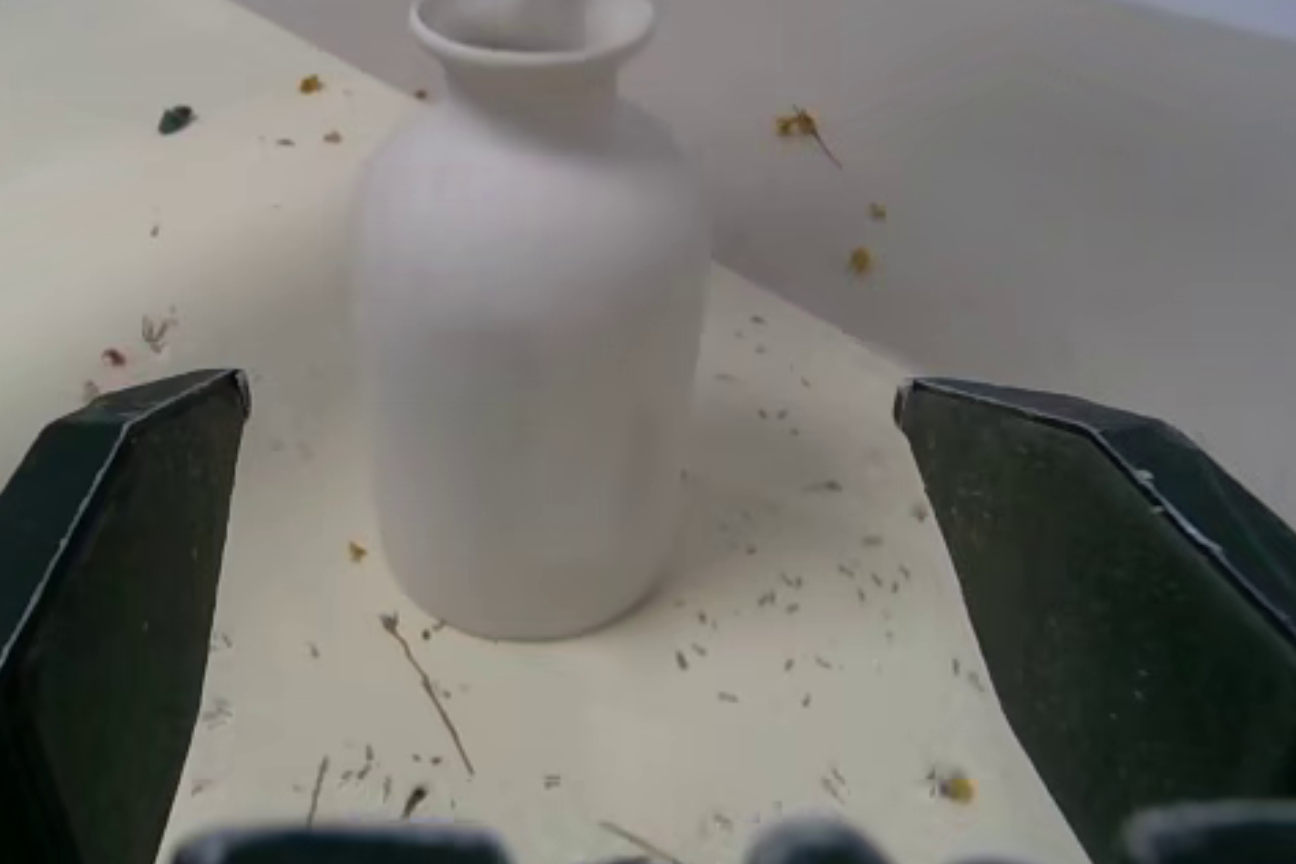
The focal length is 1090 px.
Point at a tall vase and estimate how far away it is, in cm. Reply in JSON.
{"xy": [531, 217], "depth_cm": 19.7}
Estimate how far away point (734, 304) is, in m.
0.37
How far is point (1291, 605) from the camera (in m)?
0.06
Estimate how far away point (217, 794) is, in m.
0.22
